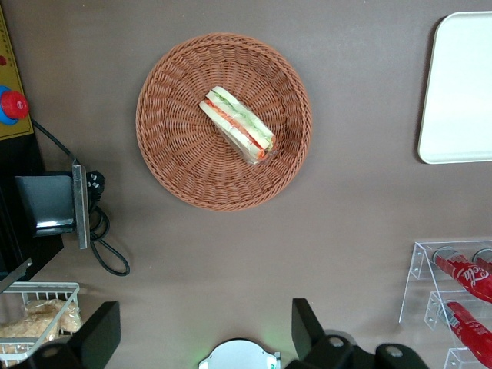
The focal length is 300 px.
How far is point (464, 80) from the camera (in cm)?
54.8
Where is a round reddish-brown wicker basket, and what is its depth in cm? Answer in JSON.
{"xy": [223, 196], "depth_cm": 55.5}
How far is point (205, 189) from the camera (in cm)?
55.6
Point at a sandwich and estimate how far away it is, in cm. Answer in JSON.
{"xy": [239, 124], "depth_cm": 45.8}
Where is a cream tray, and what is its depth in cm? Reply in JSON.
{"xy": [461, 92], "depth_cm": 55.5}
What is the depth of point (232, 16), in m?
0.496
